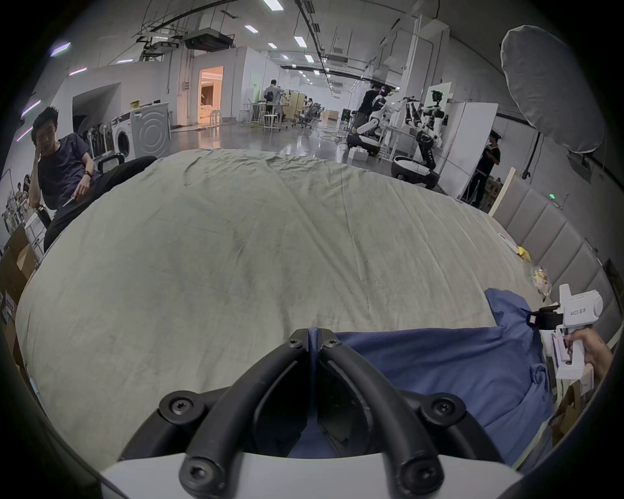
From the camera, how far is point (288, 169)? No need to be exact. Tell me briefly.
619 mm from the camera.
Depth reading at point (450, 131)? No need to be exact. Tell me briefly.
It's roughly 2314 mm from the lens.
How far is point (450, 131) from point (176, 271)? No need to be exact. Tell me briefly.
Around 4129 mm.
How far is point (218, 343) from me, looking through this camera? No need to be exact. Tell me briefly.
That's 185 mm.
At what distance from the camera does point (176, 271) appear? No need to be exact. Tell me briefly.
It's 242 mm away.
What is the direct line distance between point (354, 178) and point (218, 366)? No need to be exact. Tell me briefly.
I'd say 700 mm.
